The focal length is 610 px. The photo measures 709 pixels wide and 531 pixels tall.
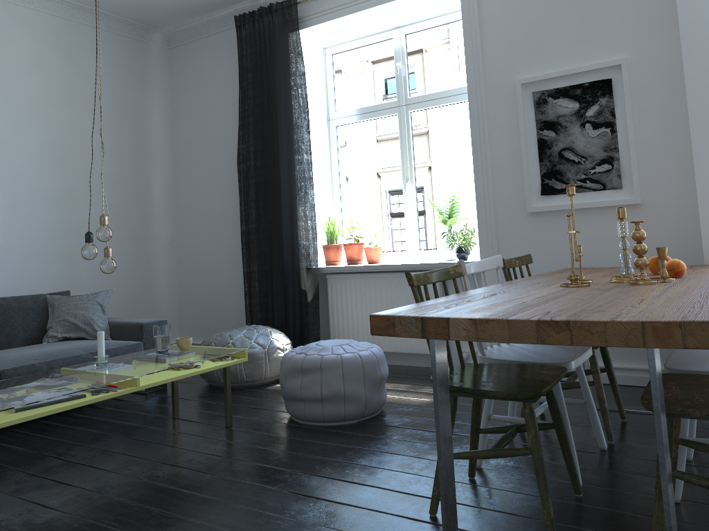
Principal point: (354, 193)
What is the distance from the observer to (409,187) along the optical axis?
504 cm

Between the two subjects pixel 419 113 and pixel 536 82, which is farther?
pixel 419 113

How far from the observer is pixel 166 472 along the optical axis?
103 inches

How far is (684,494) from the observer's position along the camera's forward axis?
6.92ft

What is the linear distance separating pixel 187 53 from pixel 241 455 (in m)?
4.20

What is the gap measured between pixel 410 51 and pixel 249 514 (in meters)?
3.85

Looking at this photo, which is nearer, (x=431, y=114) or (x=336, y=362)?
(x=336, y=362)

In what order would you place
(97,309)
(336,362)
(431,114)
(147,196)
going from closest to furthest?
1. (336,362)
2. (97,309)
3. (431,114)
4. (147,196)

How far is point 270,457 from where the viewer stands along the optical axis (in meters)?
2.74

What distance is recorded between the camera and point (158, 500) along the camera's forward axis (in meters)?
2.33

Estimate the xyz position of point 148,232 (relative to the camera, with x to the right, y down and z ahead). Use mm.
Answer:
(-1913, 370, 5662)

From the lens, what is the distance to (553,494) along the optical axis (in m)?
2.17

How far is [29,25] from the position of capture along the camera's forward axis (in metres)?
4.90

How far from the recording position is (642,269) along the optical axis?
236 cm

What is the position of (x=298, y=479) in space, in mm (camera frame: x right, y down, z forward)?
(-225, 1158, 2461)

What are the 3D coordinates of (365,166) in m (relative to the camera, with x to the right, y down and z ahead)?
(0.10, -0.23, 5.31)

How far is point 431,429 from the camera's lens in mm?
2993

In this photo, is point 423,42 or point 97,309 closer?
point 97,309

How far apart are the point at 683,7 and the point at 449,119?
190cm

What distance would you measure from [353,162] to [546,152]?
1.90m

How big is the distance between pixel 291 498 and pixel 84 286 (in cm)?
347

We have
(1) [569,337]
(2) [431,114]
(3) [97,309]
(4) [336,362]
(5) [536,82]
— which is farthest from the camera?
(2) [431,114]

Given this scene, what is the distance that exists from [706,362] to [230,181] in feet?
13.8
